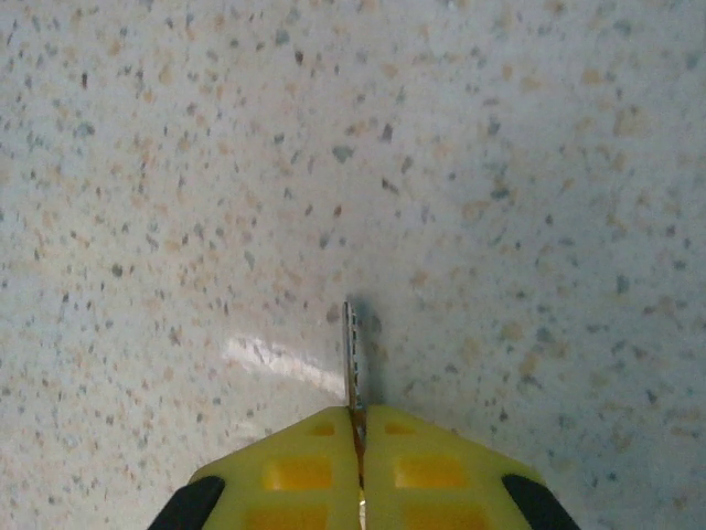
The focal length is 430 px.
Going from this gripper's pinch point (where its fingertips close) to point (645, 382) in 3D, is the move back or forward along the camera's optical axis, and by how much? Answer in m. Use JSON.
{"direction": "back", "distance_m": 0.017}

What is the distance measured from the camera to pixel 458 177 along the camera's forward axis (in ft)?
0.264

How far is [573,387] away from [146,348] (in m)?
0.103

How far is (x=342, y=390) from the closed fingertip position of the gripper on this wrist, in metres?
0.010

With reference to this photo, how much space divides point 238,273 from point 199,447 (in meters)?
0.052

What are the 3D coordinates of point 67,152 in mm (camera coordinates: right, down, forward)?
(-76, -31, 113)

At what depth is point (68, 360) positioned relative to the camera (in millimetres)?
128

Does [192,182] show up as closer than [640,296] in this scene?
No

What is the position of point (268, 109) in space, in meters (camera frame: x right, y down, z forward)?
(-0.018, -0.034, 0.091)

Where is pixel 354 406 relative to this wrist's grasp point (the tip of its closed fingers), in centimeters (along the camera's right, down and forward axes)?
(-0.1, -0.6, -0.4)

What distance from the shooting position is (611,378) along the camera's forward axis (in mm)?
78

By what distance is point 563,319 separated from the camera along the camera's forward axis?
0.079 metres

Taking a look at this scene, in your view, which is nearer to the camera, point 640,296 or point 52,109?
point 640,296

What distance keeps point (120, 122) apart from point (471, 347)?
0.098m

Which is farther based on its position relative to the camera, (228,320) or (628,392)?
(228,320)

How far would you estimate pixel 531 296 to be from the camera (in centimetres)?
8.0

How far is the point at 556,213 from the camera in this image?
2.99 inches

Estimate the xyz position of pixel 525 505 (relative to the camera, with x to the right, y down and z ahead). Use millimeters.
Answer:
(22, 31, 56)

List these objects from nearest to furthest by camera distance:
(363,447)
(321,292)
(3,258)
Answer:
(363,447) < (321,292) < (3,258)

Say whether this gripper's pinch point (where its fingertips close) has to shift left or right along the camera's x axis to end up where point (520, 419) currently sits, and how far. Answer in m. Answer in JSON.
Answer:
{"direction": "right", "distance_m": 0.031}

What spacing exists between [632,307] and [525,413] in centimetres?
2.8

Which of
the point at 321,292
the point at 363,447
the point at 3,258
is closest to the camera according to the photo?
the point at 363,447

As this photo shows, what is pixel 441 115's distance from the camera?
0.080 metres

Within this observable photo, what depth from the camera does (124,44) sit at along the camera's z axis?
0.101 metres

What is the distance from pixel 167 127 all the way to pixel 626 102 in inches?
3.69

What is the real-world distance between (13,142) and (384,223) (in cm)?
10.9

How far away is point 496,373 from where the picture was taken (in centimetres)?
8.5
